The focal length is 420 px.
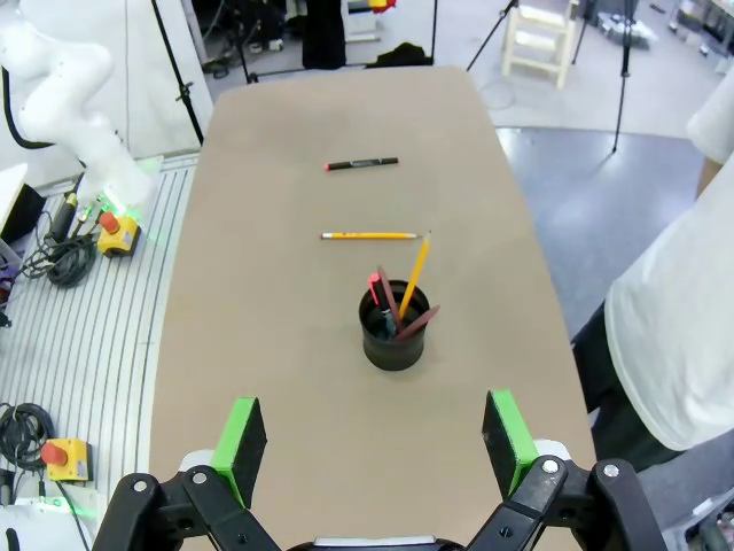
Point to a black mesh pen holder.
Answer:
(392, 331)

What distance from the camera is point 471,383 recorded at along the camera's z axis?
1.737 feet

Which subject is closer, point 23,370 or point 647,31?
point 23,370

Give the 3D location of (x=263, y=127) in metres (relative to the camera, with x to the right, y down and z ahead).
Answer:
(-0.222, -0.335, 0.811)

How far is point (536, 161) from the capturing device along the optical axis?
2023 mm

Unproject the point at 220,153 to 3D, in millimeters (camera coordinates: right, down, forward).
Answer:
(-301, -273, 778)

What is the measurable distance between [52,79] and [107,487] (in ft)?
2.54

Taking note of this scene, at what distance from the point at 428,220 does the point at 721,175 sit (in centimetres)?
46.3

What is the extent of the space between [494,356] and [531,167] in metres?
1.76

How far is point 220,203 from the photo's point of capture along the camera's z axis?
27.89 inches

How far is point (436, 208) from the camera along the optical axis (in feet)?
2.23

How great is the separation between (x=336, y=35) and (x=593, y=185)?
1.52 m

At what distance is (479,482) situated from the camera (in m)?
0.46

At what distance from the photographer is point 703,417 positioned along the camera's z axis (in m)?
0.46

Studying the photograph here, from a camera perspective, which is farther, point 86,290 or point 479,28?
point 479,28

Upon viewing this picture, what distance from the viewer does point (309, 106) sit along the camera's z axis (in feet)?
2.75

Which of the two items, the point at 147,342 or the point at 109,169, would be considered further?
the point at 109,169

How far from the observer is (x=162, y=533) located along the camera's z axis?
0.09 metres

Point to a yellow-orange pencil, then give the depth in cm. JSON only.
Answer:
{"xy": [369, 235], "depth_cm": 65.0}
